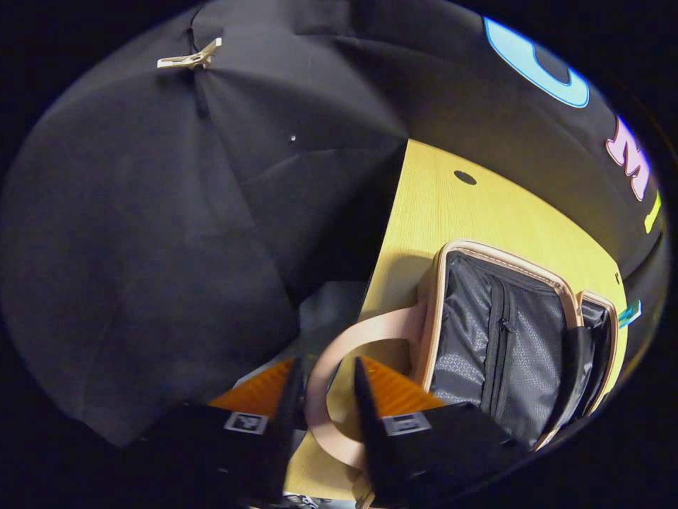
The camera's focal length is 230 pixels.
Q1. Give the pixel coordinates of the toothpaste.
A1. The camera can't see the toothpaste from here.

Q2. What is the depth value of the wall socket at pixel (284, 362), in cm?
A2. There isn't a wall socket in this view.

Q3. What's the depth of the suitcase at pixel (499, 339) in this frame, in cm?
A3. It's 14.7 centimeters away.

